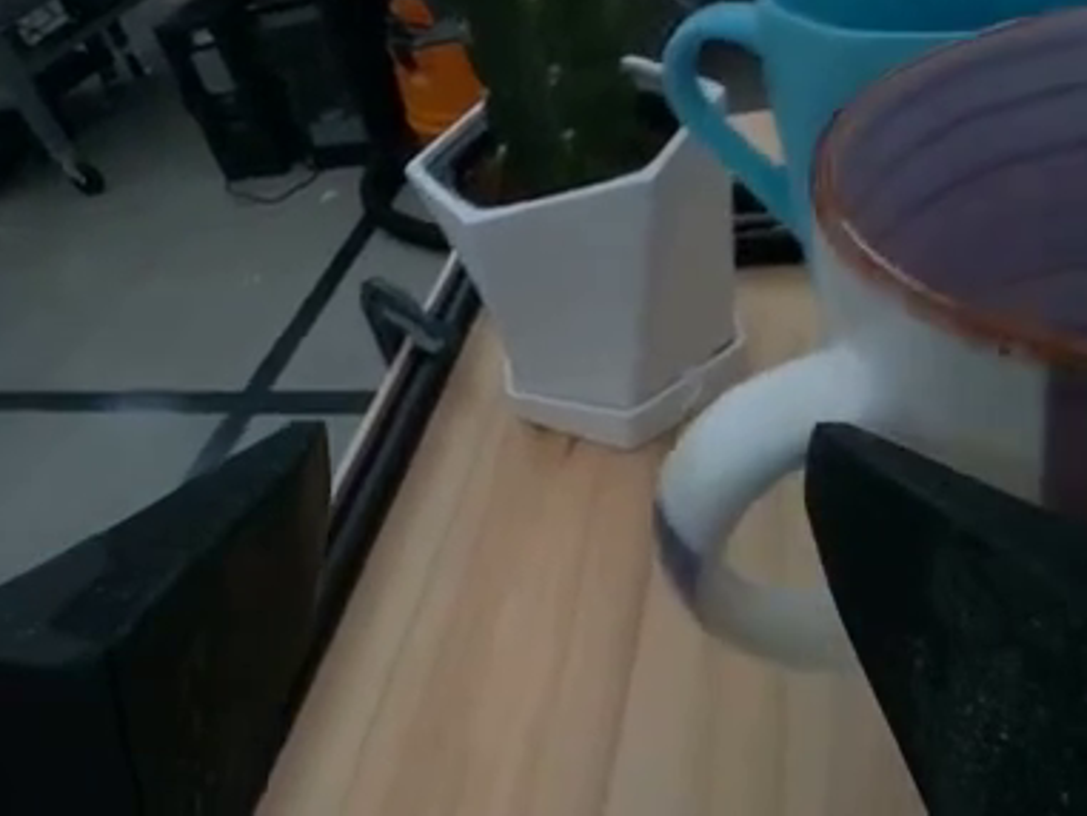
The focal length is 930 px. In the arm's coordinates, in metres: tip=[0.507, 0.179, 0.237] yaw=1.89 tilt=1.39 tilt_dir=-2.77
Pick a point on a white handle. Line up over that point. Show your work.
White handle: pixel (740, 449)
Spot straight below the gripper: below the picture
Offset right in the picture ≈ 0.019 m
Offset up in the picture ≈ 0.009 m
Picture right, in the arm's axes = (cos(yaw), sin(yaw)) = (cos(1.89), sin(1.89)) = (-0.314, 0.949)
Picture up, in the arm's axes = (-sin(yaw), cos(yaw)) = (-0.949, -0.314)
Move = offset right × picture right + offset up × picture up = 0.019 × (-0.314, 0.949) + 0.009 × (-0.949, -0.314) = (-0.015, 0.015) m
New position = tip + move = (0.507, 0.179) + (-0.015, 0.015) = (0.492, 0.194) m
Distance to move = √((-0.015)² + 0.015²) = 0.021 m
Lined up already (within 0.02 m)? 0.021 ≥ 0.02, so no
